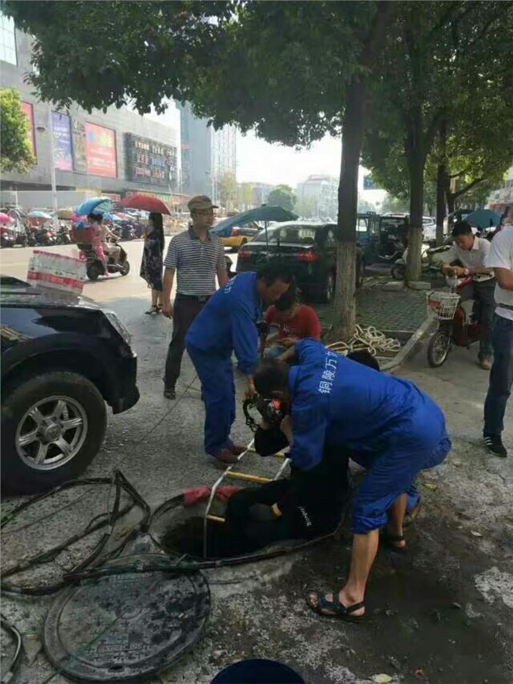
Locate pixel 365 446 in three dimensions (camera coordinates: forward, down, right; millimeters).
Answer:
(2572, 502, 523)

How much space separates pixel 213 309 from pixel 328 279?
7.15 metres

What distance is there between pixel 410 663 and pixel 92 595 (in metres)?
1.46

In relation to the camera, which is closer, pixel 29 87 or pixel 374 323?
pixel 374 323

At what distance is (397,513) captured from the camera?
2.98m

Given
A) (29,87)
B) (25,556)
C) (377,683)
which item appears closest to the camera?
(377,683)

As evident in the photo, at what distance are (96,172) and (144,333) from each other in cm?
6228

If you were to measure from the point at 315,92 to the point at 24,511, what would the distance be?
4.55m

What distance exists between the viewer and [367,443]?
8.31 ft

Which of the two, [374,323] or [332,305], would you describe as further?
[332,305]

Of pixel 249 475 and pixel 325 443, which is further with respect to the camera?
pixel 249 475

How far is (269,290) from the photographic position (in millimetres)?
3348

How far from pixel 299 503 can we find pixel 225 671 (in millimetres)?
1219

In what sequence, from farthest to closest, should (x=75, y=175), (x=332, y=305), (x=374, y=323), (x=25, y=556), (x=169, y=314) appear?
(x=75, y=175) > (x=332, y=305) > (x=374, y=323) > (x=169, y=314) > (x=25, y=556)

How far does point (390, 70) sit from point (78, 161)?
57.6m

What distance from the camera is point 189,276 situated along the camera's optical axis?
497 cm

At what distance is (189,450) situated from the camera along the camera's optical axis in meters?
4.16

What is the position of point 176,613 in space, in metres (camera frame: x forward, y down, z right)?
(2.46, 1.24, -0.36)

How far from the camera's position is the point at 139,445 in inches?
165

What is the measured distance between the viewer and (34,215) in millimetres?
26109

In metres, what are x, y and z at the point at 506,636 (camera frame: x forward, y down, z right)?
(2.44, 1.34, 1.14)

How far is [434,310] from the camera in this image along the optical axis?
21.2 ft

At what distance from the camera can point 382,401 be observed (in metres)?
2.42
